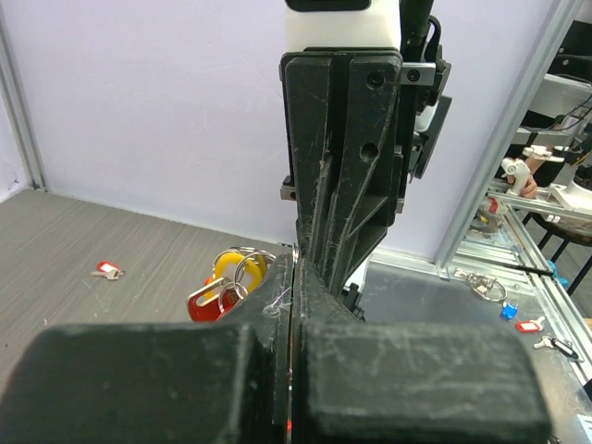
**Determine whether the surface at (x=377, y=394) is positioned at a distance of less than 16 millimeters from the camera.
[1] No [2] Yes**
1

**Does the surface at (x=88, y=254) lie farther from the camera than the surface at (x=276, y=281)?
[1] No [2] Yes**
2

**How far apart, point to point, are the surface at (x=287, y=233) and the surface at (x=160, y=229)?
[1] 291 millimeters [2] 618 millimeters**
1

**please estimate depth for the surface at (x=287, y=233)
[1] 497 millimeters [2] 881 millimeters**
2

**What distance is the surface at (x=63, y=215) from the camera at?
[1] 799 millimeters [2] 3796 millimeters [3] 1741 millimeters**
1

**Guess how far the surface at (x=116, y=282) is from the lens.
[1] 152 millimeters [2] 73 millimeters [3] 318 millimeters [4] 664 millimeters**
4

